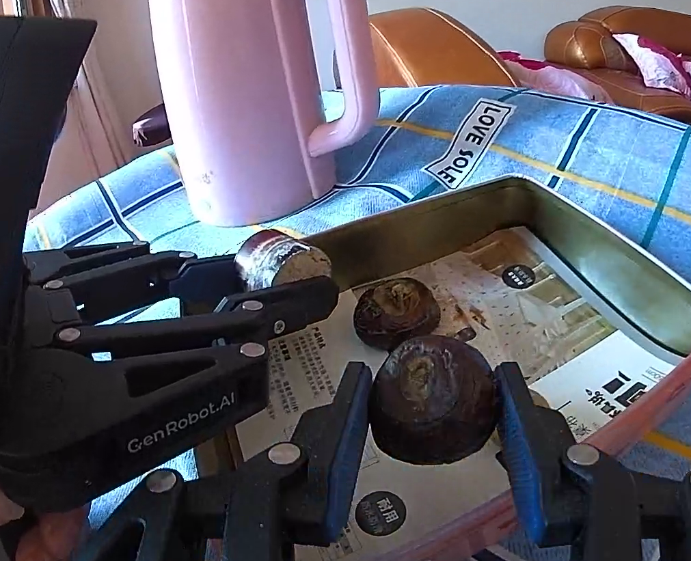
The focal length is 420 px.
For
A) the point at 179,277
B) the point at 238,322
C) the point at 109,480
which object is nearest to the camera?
the point at 109,480

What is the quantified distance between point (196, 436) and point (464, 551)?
0.289 feet

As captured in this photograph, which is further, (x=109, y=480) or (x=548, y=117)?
(x=548, y=117)

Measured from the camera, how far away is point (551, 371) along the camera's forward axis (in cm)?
17.1

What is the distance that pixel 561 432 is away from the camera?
0.252ft

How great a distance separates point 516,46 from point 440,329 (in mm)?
2367

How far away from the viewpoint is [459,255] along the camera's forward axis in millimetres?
242

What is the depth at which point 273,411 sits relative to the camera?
18.4 cm

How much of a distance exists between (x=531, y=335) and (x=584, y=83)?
1.336 metres

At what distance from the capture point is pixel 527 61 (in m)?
1.208

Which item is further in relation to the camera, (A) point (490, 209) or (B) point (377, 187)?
(B) point (377, 187)

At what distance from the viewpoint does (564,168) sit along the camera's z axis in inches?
10.33

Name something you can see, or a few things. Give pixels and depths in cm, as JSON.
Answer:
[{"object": "tin", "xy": [629, 272], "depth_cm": 16.7}, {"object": "brown fruit", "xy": [432, 406], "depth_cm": 10.2}]

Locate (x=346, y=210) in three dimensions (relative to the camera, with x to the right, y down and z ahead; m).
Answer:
(0.000, -0.049, 0.297)

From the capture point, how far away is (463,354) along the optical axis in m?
0.109

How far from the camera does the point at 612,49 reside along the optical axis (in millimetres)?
1592

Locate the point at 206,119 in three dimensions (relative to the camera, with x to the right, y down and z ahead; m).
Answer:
(-0.108, -0.117, 0.286)

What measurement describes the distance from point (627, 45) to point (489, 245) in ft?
7.146
